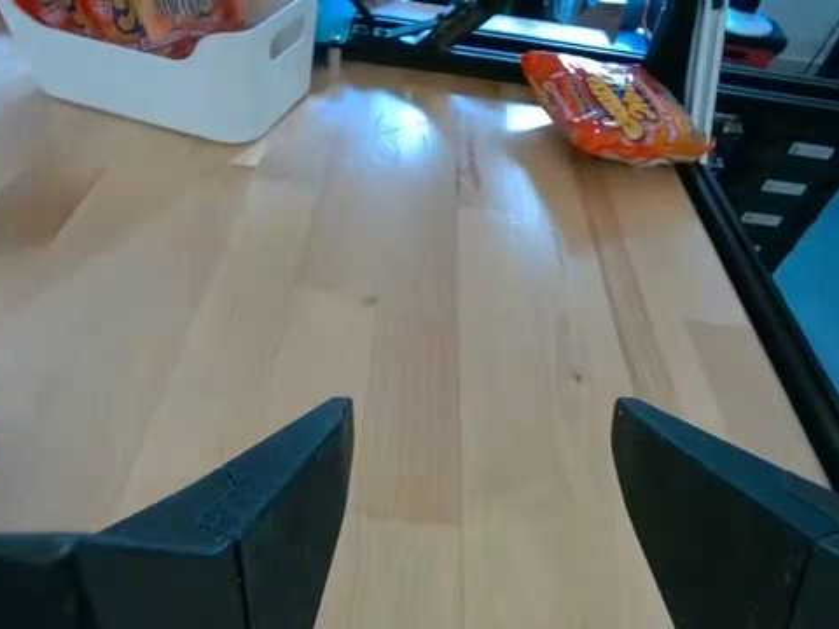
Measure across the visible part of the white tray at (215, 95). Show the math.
Actual span ~ 19.5 cm
Edges: (34, 71), (310, 71)
Apparent span = 310 - 34 = 276 px
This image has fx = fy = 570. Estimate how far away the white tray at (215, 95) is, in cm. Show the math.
Depth = focal length * actual span / apparent span = 570 * 19.5 / 276 = 40.3 cm
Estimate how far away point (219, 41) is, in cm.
35.2
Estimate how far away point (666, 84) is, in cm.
51.3
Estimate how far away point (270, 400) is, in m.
0.268
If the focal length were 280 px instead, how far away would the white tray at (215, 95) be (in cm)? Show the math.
Depth = focal length * actual span / apparent span = 280 * 19.5 / 276 = 19.8 cm
